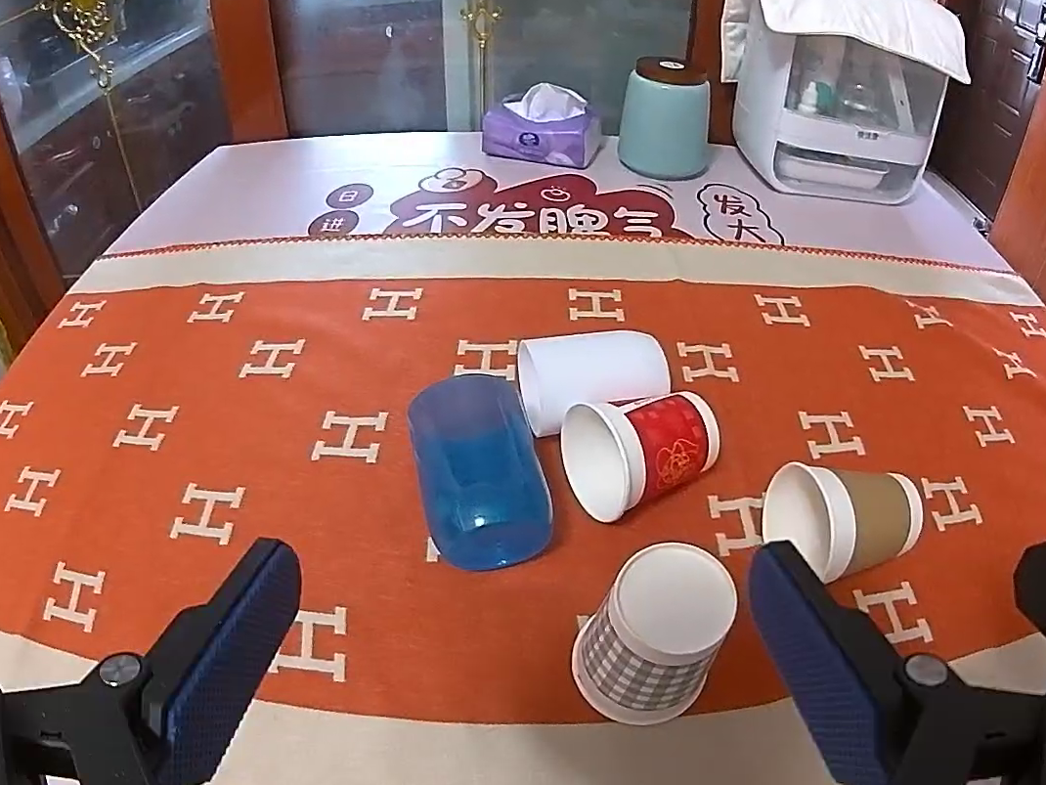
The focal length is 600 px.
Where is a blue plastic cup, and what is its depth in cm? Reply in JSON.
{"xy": [479, 486], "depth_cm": 31.9}
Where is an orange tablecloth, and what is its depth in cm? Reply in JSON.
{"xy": [152, 462], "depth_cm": 38.3}
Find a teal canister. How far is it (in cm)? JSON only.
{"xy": [664, 115], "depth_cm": 66.2}
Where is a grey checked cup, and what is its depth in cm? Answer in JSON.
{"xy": [656, 647], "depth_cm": 22.4}
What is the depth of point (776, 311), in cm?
52.4
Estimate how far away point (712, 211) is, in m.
0.662
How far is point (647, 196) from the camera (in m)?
0.682
